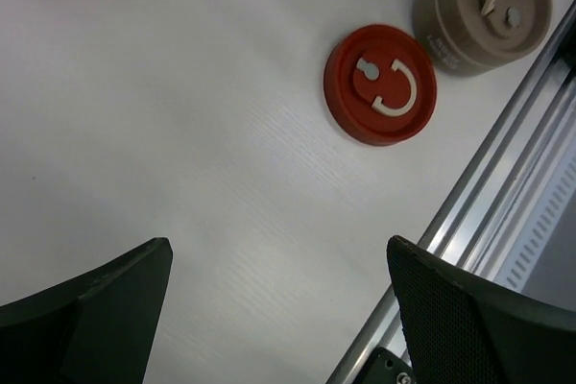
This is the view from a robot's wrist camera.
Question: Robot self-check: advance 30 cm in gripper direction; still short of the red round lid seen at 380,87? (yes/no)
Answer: No

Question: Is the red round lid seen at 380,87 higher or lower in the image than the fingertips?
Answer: In the image, the red round lid seen at 380,87 appears higher than the fingertips.

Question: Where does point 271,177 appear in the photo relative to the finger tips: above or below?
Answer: In the photo, point 271,177 is above the finger tips.

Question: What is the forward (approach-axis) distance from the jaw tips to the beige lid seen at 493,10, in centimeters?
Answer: To be level with the beige lid seen at 493,10, the gripper must still advance 27.5 cm.

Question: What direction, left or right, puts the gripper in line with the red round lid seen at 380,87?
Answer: The lateral correction needed for the red round lid seen at 380,87 is to the right.

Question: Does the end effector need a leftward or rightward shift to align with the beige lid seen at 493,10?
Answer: From the hand's current position, the beige lid seen at 493,10 is to the right.

